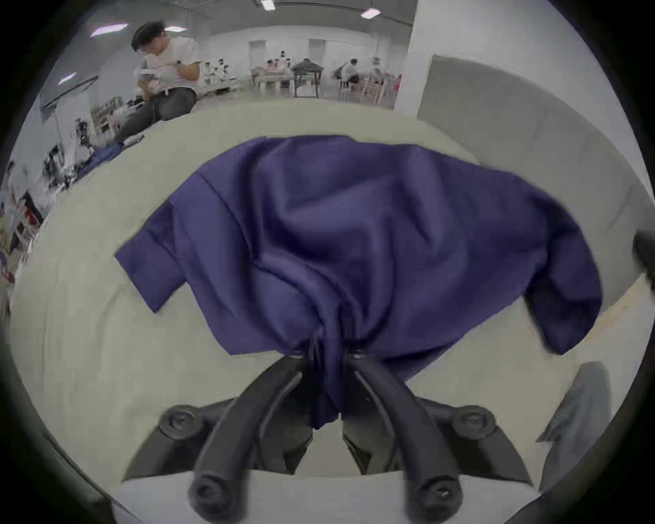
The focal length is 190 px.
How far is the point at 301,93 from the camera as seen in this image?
2018 millimetres

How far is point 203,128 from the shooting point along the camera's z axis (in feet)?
1.095

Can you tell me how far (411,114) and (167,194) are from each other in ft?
3.583

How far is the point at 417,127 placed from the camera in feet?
1.785

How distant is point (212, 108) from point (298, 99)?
352mm

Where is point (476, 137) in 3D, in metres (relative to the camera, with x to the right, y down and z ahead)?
(0.519, -0.435, 0.449)

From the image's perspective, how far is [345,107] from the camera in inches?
21.49

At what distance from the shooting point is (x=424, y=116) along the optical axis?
2.161ft

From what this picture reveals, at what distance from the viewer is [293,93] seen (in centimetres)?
200.7

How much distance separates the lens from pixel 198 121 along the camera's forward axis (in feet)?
1.261

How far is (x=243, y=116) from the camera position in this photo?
38.9cm

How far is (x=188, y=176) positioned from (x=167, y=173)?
5.5 cm

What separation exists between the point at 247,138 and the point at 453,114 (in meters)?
0.761

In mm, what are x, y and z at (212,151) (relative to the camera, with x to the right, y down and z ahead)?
(-187, -181, 246)

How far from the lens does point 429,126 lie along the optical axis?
2.103 ft

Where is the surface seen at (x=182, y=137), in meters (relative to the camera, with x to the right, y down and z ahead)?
(-0.332, -0.285, 0.298)
